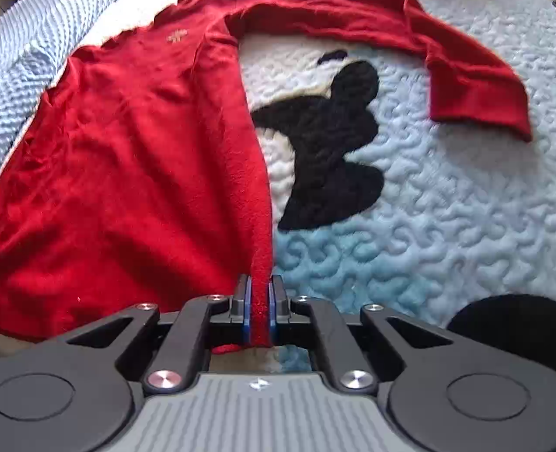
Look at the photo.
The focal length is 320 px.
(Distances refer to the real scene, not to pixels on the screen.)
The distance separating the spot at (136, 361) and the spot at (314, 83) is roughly 25 cm.
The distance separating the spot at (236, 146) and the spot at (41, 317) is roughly 21 cm.
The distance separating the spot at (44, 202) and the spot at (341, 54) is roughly 35 cm.
